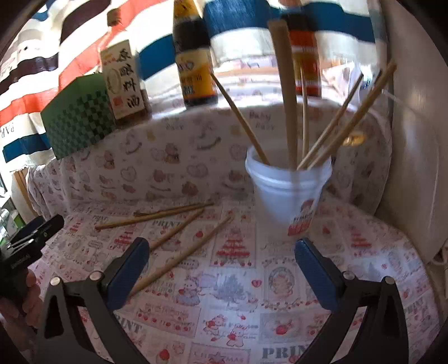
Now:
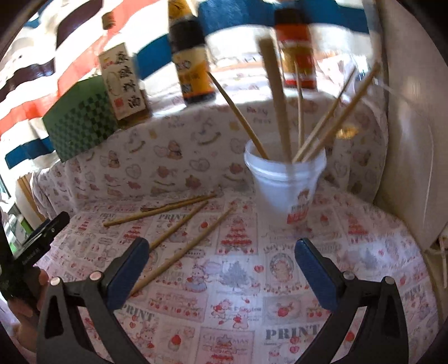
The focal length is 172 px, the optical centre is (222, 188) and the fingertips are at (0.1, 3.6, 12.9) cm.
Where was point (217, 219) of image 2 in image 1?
[213, 229]
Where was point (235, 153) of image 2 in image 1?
[235, 159]
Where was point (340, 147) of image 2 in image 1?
[345, 156]
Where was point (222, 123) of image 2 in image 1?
[222, 128]
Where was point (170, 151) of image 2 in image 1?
[167, 155]
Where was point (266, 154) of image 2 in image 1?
[268, 161]
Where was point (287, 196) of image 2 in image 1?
[289, 205]
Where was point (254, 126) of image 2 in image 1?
[256, 131]
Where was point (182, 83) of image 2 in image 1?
[184, 85]
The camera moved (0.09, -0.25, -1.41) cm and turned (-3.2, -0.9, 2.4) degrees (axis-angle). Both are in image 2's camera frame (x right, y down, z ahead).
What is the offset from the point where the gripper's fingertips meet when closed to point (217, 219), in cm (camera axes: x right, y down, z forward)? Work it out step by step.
In image 1: (213, 229)
Lens distortion: small
With the camera's turn undone = (213, 229) rotated by (3.2, 0.9, -2.4) degrees = (217, 219)
Shift in x = 217 - 217 = 0 px, too small to triangulate
Estimated depth ≈ 25.3 cm
Right of the camera = (x - centre x) × depth / focal length = (217 - 222) × 25.3 / 172 = -0.7 cm
Down from the camera = (y - centre y) × depth / focal length = (219 - 188) × 25.3 / 172 = 4.6 cm
Offset = (right, down, depth) - fingertips = (-0.7, 4.6, 25.3) - (0.1, 3.6, 12.9) = (-0.8, 1.0, 12.4) cm
Between the fingers? no
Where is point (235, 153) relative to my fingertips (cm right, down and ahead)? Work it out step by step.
In image 1: (235, 159)
Lens distortion: small
With the camera's turn undone = (235, 159) rotated by (3.2, 0.9, -2.4) degrees = (236, 148)
Shift in y = 148 - 153 = -5 px, too small to triangulate
Estimated depth ≈ 27.4 cm
Right of the camera ≈ 2.0 cm
Down from the camera ≈ -5.8 cm
Offset = (right, down, depth) - fingertips = (2.0, -5.8, 27.4) - (0.1, 3.6, 12.9) = (1.9, -9.4, 14.5) cm
Between the fingers? no
